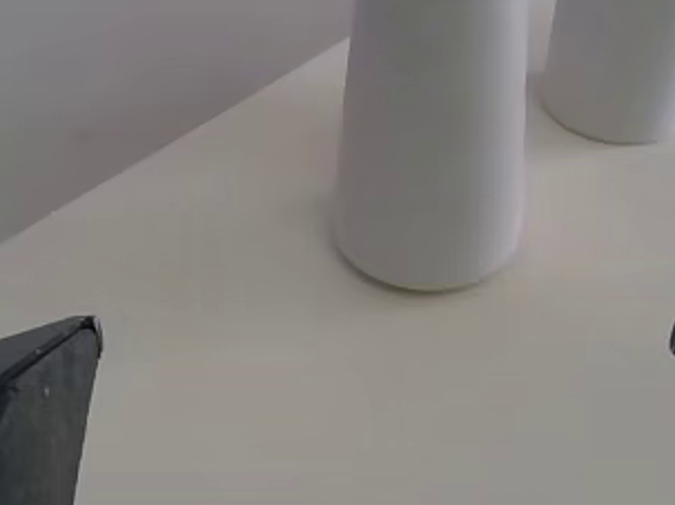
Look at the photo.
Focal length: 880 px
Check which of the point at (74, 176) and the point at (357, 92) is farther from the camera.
the point at (74, 176)
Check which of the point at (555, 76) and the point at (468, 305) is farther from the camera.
the point at (555, 76)
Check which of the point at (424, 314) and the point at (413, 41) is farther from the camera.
the point at (424, 314)
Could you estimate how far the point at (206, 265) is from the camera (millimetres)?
380 mm
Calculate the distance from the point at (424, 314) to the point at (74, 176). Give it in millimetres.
194 mm
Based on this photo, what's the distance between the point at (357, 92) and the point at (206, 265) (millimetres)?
109 mm
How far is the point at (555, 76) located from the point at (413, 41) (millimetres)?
176 mm
